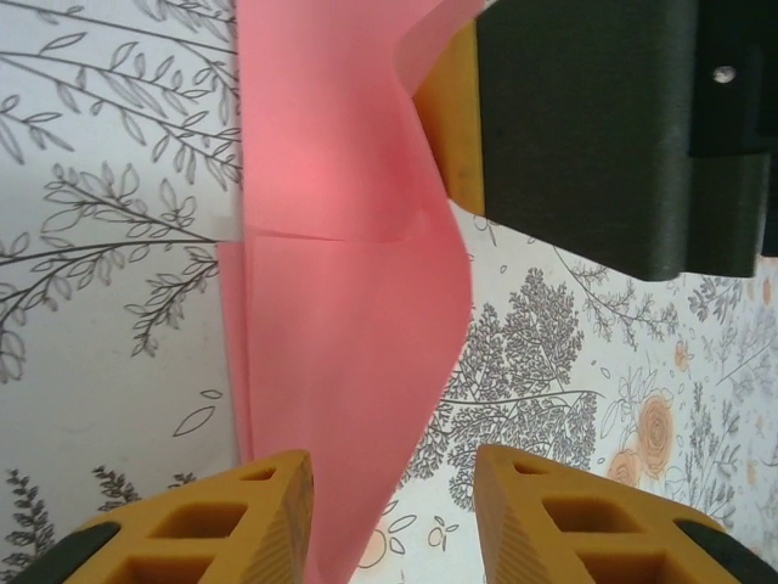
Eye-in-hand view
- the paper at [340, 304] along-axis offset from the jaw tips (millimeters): 40
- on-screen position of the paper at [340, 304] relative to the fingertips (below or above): above
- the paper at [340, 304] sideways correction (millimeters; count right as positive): -13
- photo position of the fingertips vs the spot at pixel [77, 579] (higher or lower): higher
